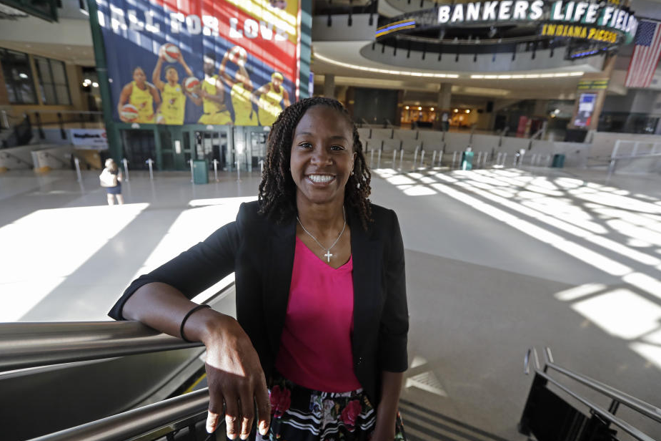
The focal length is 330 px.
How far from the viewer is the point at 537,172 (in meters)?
16.9

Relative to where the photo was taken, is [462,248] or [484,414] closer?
[484,414]

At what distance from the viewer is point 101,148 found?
55.9 ft

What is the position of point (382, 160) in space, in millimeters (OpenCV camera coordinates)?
(3072, -3561, 19449)

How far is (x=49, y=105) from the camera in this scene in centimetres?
2038

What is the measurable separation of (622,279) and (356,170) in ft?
21.7

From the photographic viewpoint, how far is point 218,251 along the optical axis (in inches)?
49.8

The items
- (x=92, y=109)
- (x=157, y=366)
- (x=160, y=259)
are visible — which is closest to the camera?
(x=157, y=366)

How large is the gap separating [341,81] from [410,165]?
1585 cm

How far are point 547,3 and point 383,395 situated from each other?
1487 centimetres

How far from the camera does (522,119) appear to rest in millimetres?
31138

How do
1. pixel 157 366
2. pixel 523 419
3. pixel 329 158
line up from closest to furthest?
1. pixel 329 158
2. pixel 523 419
3. pixel 157 366

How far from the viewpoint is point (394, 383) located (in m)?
1.51

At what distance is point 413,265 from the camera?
6.04 meters

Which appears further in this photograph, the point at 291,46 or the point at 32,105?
the point at 32,105

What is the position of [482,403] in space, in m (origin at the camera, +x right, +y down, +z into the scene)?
(1.54, 1.84, 3.34)

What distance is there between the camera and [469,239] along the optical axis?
24.3 ft

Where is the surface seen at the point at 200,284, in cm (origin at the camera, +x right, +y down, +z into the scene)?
(-47, 23, 121)

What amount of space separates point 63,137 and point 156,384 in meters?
19.4

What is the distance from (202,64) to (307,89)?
4.16 m

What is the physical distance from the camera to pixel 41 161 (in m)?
13.6

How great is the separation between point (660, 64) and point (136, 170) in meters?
31.2

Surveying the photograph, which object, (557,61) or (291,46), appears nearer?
(291,46)
